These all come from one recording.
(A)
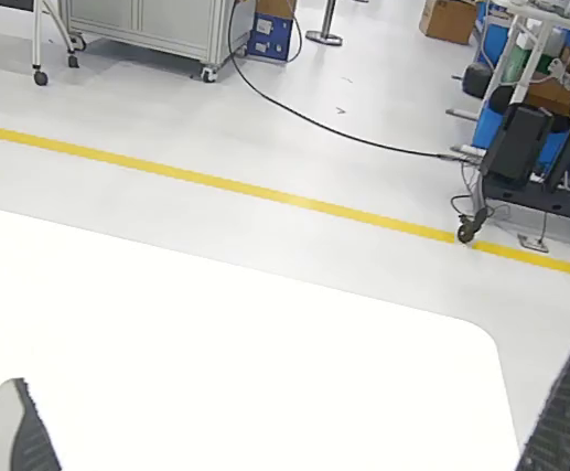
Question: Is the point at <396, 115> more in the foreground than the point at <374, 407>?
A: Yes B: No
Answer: B

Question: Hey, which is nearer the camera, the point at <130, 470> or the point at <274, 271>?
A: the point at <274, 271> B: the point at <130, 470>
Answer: B

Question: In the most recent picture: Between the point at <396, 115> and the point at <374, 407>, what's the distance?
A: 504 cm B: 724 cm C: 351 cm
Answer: C

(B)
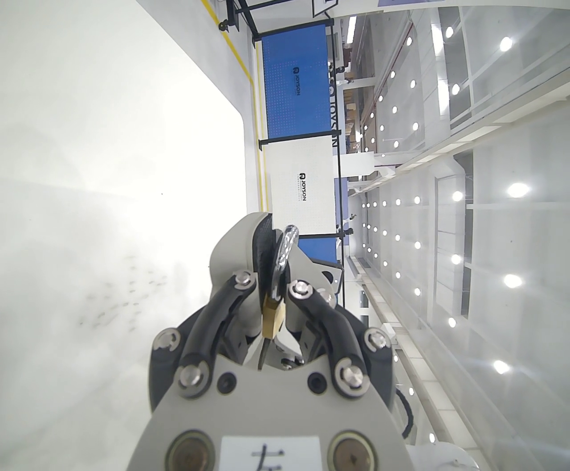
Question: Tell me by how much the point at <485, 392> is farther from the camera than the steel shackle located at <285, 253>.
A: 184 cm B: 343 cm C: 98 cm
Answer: B

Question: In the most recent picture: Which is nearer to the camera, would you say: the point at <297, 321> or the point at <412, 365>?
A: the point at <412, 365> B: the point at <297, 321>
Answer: B

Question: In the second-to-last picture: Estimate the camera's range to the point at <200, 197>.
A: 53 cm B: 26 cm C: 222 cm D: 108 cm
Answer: C

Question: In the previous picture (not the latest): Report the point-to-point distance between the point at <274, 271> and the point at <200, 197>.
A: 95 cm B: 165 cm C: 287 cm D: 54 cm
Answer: D

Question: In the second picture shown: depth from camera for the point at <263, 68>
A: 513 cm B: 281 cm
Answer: B

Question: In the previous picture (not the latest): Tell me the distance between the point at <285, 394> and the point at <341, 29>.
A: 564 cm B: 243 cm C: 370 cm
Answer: A

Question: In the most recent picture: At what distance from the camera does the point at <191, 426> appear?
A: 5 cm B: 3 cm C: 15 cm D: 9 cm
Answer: A

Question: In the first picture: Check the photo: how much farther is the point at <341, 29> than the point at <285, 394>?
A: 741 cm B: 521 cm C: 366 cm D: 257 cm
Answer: B

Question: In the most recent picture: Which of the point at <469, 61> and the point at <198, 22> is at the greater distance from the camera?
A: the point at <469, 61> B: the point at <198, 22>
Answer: A

